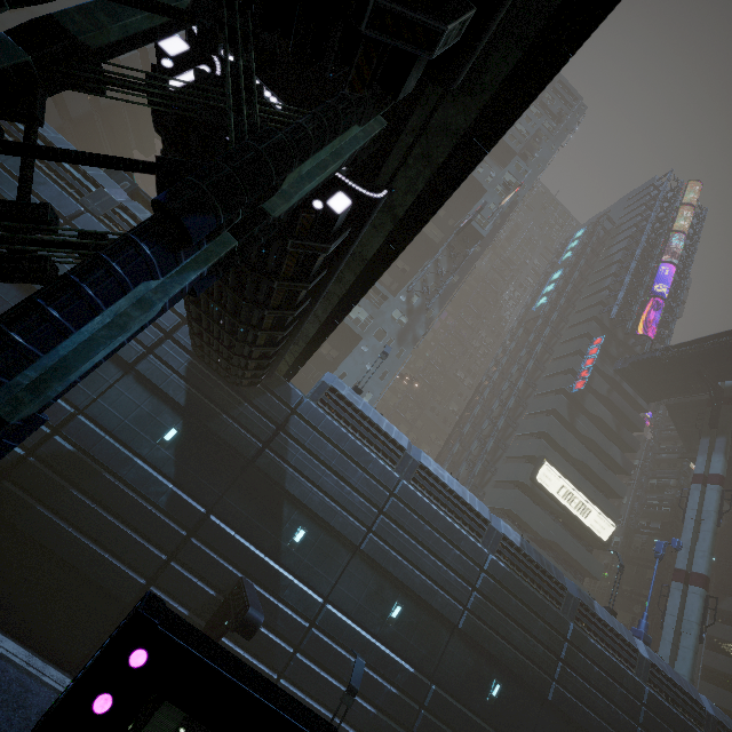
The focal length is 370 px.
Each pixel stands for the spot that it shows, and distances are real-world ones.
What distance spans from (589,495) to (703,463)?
985 cm

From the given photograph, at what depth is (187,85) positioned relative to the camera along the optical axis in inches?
190

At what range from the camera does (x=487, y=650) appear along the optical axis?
16859 millimetres

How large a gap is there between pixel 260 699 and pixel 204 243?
3.90m

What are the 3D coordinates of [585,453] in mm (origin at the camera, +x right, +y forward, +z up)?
(22872, 38219, -9137)

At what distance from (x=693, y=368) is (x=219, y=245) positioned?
47.6 metres

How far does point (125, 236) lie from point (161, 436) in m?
13.7

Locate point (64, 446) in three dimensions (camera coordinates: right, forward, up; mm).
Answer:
(-10673, 12961, -2855)

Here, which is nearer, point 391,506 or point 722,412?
point 391,506

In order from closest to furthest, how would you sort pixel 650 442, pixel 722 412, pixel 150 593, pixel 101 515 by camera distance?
pixel 150 593 → pixel 101 515 → pixel 722 412 → pixel 650 442

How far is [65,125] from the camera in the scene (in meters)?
34.5

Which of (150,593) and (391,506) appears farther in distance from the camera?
(391,506)

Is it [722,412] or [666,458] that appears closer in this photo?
[722,412]

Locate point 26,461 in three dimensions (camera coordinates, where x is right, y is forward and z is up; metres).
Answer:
(-11.56, 12.48, -3.26)

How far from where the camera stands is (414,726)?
15.0 m

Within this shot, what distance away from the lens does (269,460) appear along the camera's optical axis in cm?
1541

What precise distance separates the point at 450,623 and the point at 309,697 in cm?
666

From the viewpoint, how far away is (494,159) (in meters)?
50.8

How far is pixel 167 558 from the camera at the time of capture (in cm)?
1359

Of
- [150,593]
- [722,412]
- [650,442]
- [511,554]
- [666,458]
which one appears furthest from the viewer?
[650,442]

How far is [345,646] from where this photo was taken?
14.7m

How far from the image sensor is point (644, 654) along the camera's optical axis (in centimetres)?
2100

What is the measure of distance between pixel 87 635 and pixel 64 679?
1.13m
